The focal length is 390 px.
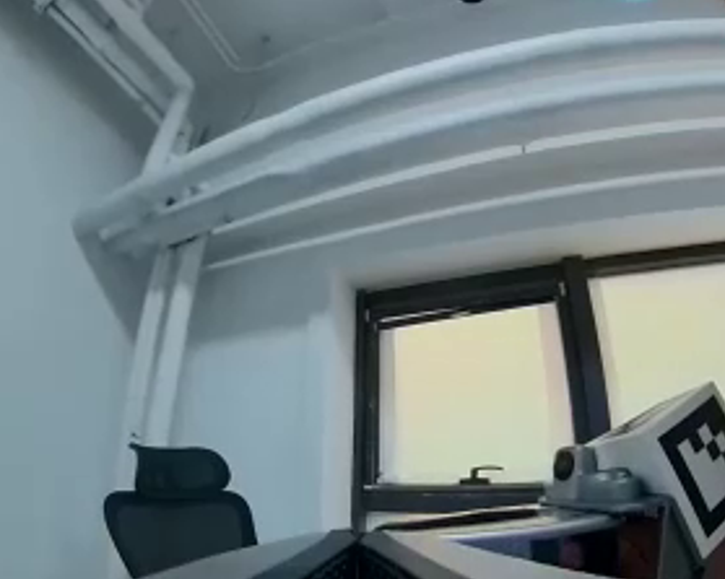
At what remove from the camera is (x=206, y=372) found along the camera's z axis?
1652 mm

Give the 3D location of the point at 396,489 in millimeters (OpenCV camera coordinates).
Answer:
(133, 772, 1399)

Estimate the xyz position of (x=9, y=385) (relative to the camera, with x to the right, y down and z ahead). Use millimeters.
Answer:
(-1397, 344, 1212)

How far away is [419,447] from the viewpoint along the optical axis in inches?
58.87

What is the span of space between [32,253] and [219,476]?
1278 mm

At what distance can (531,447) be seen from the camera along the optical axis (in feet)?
4.368

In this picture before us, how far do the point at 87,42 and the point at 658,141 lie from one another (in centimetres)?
241.4

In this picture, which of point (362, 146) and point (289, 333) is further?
point (289, 333)

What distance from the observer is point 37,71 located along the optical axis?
1.480m

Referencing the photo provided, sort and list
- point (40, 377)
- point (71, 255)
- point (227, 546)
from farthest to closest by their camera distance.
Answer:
1. point (71, 255)
2. point (40, 377)
3. point (227, 546)

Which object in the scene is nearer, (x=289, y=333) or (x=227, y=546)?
(x=227, y=546)

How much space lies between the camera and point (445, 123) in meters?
1.217

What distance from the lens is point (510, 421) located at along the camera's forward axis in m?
1.401

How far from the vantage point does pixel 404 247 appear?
59.46 inches

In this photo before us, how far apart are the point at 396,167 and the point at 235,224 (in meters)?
0.825

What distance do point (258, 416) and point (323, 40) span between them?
1.969 meters

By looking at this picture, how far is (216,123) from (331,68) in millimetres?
776

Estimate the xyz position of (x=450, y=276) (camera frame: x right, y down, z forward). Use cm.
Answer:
(37.7, -5.9, 166.9)

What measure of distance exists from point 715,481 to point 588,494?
65mm

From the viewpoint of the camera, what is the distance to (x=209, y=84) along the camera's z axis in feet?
7.591

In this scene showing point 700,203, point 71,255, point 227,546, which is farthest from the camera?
point 71,255

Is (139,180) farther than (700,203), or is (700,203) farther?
(139,180)

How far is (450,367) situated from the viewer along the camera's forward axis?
1579 mm
